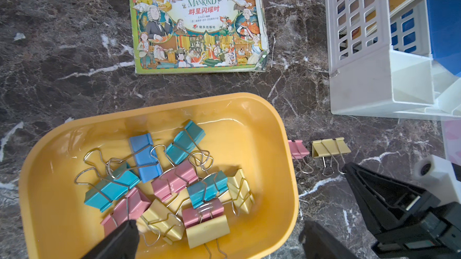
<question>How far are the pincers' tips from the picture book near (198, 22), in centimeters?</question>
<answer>24.3</answer>
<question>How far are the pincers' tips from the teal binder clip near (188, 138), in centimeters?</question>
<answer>13.5</answer>
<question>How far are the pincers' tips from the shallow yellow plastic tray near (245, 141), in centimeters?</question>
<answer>16.5</answer>
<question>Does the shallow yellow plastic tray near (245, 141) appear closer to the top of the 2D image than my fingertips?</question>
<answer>yes</answer>
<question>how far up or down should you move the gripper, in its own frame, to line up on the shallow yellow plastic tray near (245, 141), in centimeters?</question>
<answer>down: 3.9</answer>
